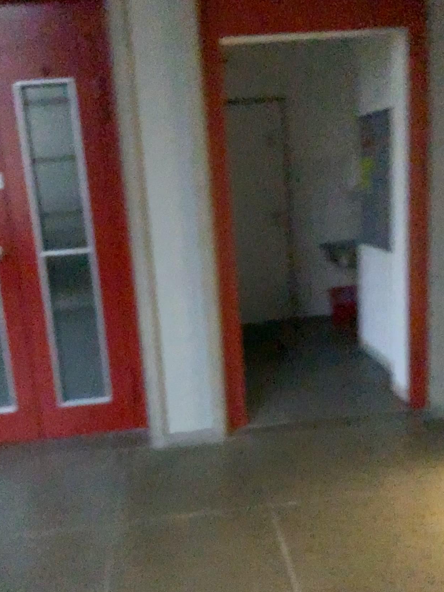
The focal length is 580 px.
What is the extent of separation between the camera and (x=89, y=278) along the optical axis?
320 cm

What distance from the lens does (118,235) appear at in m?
3.13

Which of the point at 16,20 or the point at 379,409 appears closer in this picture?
the point at 16,20

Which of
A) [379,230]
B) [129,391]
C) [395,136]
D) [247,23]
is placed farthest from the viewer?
[379,230]

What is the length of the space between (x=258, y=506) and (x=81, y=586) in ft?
2.64

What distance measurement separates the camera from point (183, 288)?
3.02 m

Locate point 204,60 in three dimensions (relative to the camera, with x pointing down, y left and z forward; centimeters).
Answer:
(-116, 8, 285)

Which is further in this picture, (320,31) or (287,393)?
(287,393)

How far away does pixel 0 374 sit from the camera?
128 inches

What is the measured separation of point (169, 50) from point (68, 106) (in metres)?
0.63

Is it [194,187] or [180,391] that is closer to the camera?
[194,187]

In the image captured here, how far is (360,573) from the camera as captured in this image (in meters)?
2.07

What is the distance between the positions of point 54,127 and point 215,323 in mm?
1329

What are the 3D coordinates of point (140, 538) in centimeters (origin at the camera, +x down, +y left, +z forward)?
(98, 33, 235)

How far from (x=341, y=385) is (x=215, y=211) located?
1.55 m

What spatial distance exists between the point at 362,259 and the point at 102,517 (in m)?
2.75

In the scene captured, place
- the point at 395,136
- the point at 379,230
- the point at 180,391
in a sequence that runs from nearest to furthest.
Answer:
the point at 180,391 → the point at 395,136 → the point at 379,230

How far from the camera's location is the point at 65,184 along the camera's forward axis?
3.10 metres

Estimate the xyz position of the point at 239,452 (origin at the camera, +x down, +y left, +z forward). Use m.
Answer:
(0.81, -0.09, 3.01)

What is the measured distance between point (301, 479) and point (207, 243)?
1.25 metres

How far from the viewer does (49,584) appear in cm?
212

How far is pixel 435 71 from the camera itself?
2.94m

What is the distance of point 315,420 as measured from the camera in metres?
3.34
